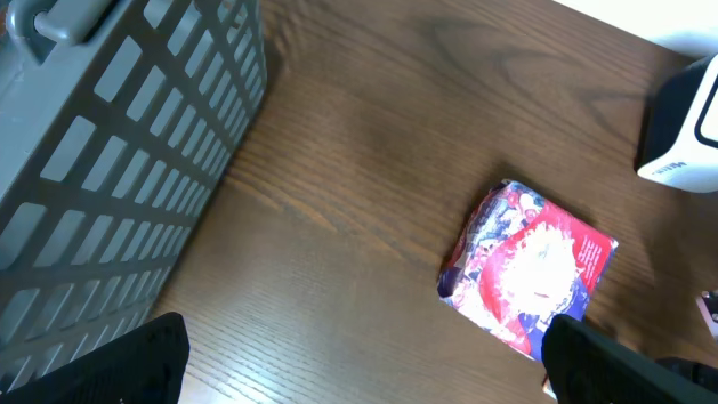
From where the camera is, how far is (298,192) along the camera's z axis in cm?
38.4

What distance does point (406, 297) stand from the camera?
0.37 meters

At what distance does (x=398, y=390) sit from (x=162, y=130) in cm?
30.9

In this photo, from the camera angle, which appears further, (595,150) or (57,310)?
(595,150)

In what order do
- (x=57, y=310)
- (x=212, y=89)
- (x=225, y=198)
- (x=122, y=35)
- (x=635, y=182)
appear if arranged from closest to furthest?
(x=122, y=35) → (x=57, y=310) → (x=212, y=89) → (x=225, y=198) → (x=635, y=182)

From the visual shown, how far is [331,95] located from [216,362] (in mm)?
294

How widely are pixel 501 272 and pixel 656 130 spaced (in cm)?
25.2

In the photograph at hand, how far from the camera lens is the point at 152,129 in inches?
7.49

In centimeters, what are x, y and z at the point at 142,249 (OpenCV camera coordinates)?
(-14.1, 3.1, 24.1)

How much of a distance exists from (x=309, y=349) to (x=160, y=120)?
0.839 feet

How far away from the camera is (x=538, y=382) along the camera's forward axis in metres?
0.37

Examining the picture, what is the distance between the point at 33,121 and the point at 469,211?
0.35m

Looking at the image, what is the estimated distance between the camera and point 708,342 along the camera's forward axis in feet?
1.25

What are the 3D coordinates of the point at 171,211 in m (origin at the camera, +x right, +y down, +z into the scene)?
(-0.131, 0.007, 0.261)

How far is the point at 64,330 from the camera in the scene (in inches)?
7.61

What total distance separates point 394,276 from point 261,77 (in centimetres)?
22.7

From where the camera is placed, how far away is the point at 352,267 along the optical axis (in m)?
0.38

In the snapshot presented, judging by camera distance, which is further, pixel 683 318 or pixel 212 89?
pixel 683 318

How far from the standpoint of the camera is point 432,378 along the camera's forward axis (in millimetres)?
361

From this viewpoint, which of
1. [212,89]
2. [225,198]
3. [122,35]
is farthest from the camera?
[225,198]

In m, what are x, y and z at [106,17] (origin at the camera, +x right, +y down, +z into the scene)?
(-0.092, -0.067, 0.135)

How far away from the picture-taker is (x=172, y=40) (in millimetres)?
176

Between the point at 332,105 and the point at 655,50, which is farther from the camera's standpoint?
the point at 655,50
